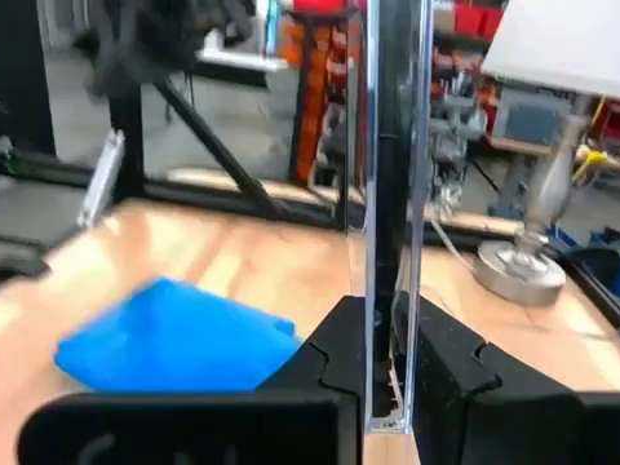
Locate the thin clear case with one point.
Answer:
(388, 193)

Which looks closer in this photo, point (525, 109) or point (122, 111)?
point (122, 111)

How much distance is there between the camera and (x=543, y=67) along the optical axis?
0.429 m

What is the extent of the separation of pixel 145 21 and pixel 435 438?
34.4cm

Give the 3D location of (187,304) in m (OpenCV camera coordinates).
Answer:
(-0.122, 0.072, 0.429)

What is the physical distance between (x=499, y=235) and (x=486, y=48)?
1687mm

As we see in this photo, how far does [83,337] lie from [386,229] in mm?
371

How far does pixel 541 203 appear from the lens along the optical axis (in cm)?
53.8

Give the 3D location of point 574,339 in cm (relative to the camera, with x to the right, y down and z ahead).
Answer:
(32.5, 13.1, 48.8)

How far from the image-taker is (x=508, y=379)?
0.060m

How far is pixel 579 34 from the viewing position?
0.408 m

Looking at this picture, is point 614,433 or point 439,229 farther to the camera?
point 439,229

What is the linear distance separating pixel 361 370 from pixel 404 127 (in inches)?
1.65

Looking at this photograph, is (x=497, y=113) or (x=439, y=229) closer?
(x=439, y=229)

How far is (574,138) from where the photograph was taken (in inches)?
19.96

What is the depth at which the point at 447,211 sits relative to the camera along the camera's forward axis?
78.2 cm

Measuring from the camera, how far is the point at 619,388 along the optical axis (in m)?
0.419

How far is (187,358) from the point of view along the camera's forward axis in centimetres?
36.0
